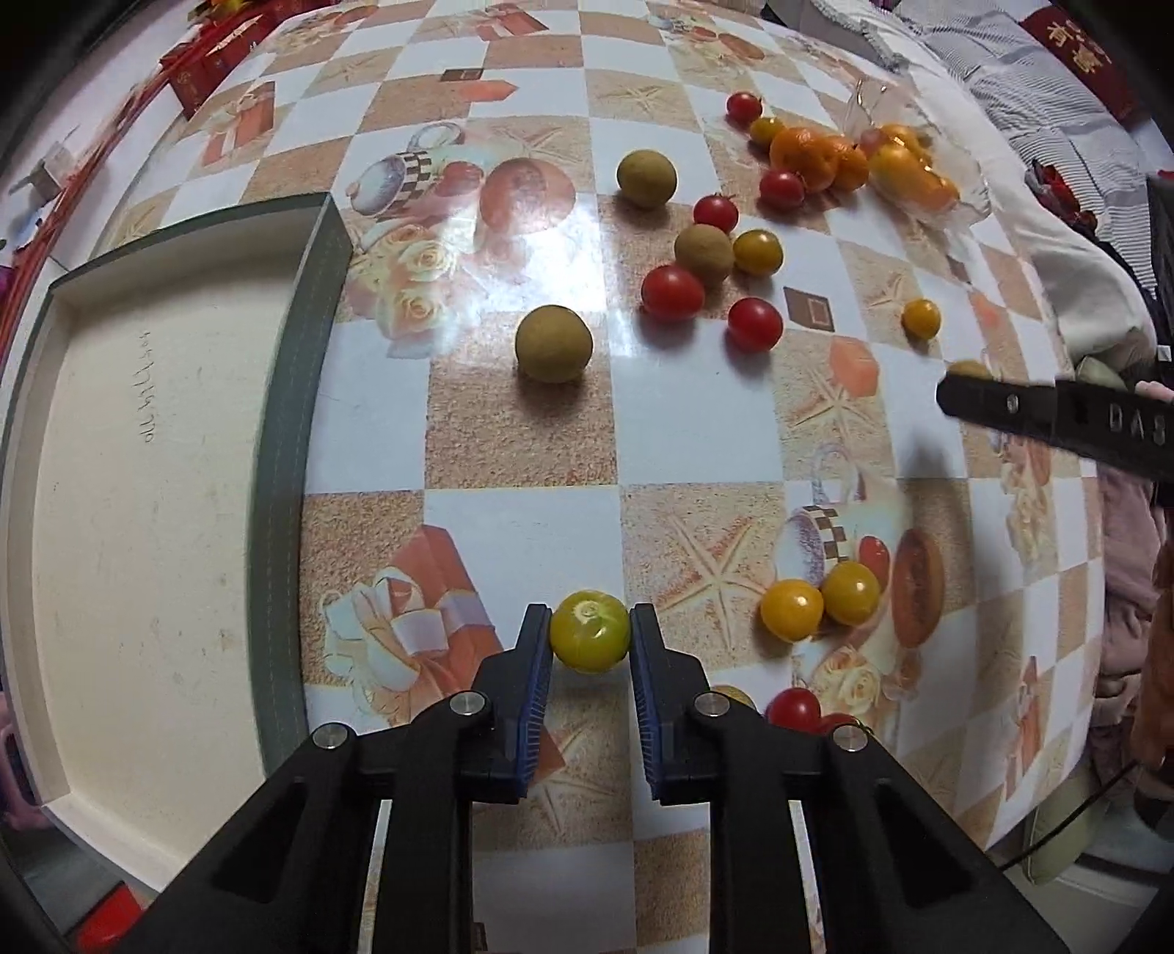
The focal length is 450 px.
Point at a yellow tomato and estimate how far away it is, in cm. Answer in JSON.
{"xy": [588, 630], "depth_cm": 11.0}
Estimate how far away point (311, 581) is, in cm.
13.1
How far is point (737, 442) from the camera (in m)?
0.158
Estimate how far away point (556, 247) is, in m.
0.160
